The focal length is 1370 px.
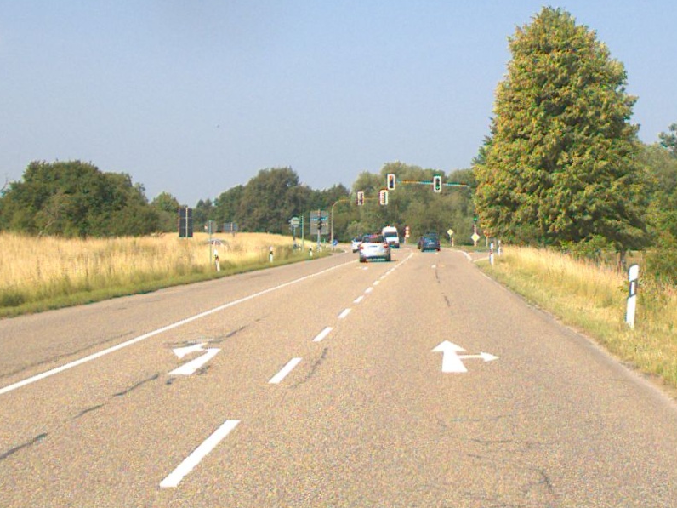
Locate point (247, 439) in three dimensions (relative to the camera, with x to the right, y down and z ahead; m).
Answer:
(-0.67, 1.31, 10.32)

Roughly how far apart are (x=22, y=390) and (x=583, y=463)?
22.2 ft

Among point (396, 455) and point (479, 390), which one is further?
point (479, 390)

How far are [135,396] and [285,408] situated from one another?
181cm

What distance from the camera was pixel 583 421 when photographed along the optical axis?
36.8 feet

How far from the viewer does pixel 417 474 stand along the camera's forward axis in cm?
879

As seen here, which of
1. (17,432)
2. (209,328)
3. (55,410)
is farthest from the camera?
(209,328)

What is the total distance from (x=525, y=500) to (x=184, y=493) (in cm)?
199

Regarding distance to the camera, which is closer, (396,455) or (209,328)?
(396,455)

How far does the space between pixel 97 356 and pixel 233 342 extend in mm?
2700

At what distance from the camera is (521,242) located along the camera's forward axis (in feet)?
247

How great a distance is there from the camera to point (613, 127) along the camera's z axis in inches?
3039

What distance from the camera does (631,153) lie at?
76938 millimetres

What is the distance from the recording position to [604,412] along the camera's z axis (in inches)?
463

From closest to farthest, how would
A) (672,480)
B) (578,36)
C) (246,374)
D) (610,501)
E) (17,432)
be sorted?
(610,501) < (672,480) < (17,432) < (246,374) < (578,36)

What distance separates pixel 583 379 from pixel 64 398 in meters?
5.33

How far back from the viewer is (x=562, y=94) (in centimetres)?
7557

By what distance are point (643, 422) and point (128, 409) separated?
4511 mm

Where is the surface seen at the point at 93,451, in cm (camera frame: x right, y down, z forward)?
(-172, 132, 982)

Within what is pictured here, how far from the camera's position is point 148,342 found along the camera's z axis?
20445 millimetres

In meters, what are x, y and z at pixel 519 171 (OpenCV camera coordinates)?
(10.19, -4.42, 76.93)

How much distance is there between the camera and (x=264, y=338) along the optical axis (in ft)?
68.6

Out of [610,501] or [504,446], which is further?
[504,446]
